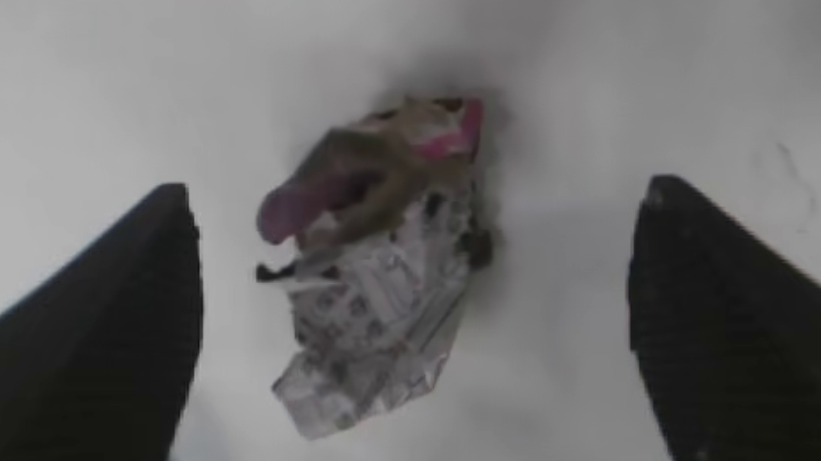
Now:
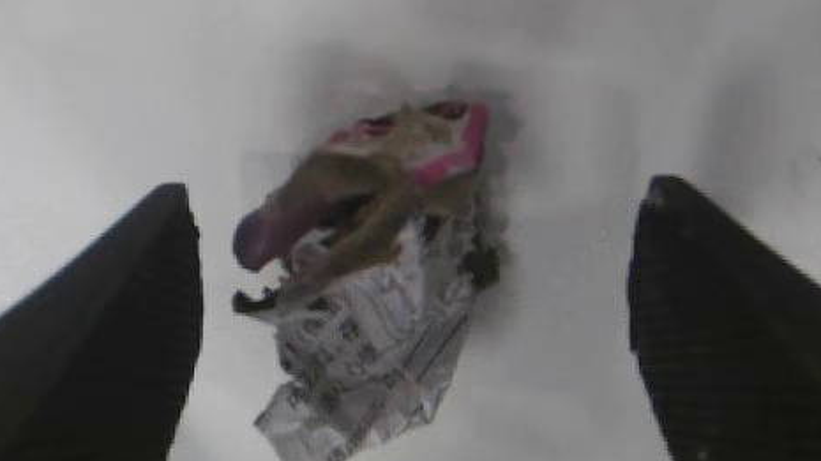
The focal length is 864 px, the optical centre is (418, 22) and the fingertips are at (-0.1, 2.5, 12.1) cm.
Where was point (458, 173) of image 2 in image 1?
[456, 153]
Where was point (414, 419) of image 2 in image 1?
[415, 389]
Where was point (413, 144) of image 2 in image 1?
[418, 123]
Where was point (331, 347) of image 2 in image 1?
[340, 322]
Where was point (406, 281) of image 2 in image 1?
[410, 257]
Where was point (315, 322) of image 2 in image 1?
[327, 299]
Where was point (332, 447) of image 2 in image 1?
[341, 412]
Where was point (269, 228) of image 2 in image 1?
[290, 200]
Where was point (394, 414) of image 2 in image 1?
[398, 384]
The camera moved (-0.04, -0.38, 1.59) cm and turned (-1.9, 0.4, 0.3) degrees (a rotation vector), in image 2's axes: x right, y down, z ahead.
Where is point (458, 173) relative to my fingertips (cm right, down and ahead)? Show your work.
In image 1: (456, 153)
Lens distortion: small
Without the rotation = (456, 153) rotated by (1.9, -0.4, -0.3) degrees = (450, 124)
Shift in y = 124 - 173 = -49 px
Pixels from centre = 124 - 22 = 102 px
Depth = (focal length * move down - pixels from centre * move ahead) / shift = (864 * (-0.38) - 102 * 1.59) / (-49) = (-328.32 - 162.18) / (-49) = -490.5 / (-49) = 10.0 cm
Right of the camera = (x - centre x) * depth / focal length = (458 - 418) * 10.0 / 864 = 0.5 cm
Down from the camera = (y - centre y) * depth / focal length = (173 - 22) * 10.0 / 864 = 1.7 cm
From the fingertips = (right, down, depth) - fingertips = (0.5, 1.7, 10.0) - (-0.1, 2.5, 12.1) = (0.6, -0.8, -2.1) cm
Between the fingers? maybe
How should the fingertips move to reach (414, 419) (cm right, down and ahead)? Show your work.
In image 1: (415, 389)
Lens distortion: small
Without the rotation = (415, 389) rotated by (1.9, -0.4, -0.3) degrees = (411, 356)
Shift in y = 356 - 419 = -63 px
Pixels from centre = 356 - 22 = 334 px
Depth = (focal length * move down - pixels from centre * move ahead) / shift = (864 * (-0.38) - 334 * 1.59) / (-63) = (-328.32 - 531.06) / (-63) = -859.38 / (-63) = 13.6 cm
Right of the camera = (x - centre x) * depth / focal length = (414 - 418) * 13.6 / 864 = -0.1 cm
Down from the camera = (y - centre y) * depth / focal length = (419 - 22) * 13.6 / 864 = 6.2 cm
From the fingertips = (right, down, depth) - fingertips = (-0.1, 6.2, 13.6) - (-0.1, 2.5, 12.1) = (0.0, 3.7, 1.5) cm
Between the fingers? no
